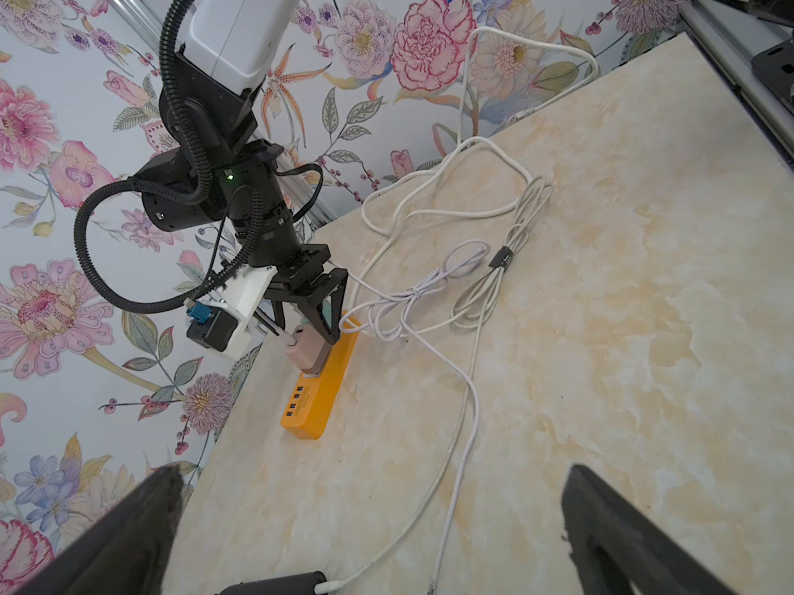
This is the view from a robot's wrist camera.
**Question:** How far do the arm's fingertips sit from the pink adapter at (304,351)?
A. 4.0 centimetres B. 17.9 centimetres C. 8.4 centimetres D. 38.0 centimetres
**Answer:** D

**Question:** How far do the arm's fingertips sit from the black electric toothbrush at (271,591)?
A. 34.3 centimetres B. 17.7 centimetres
**Answer:** A

